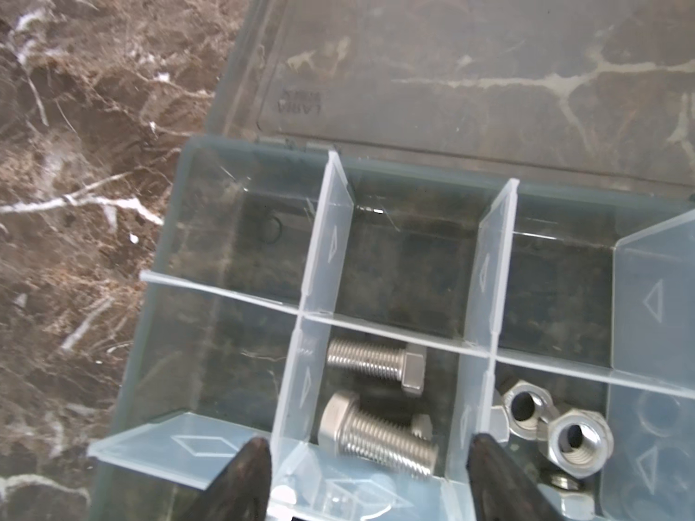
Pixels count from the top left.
[request] Tell me the distance from the viewpoint to the silver bolt @ (353, 432). Use centimetres. Reply in plain English.
[reply] Depth: 15.0 cm.
[request] Check whether the width of the silver hex nut @ (576, 436) is under 1 cm. Write 1 for yes and 0 for no.
[reply] 0
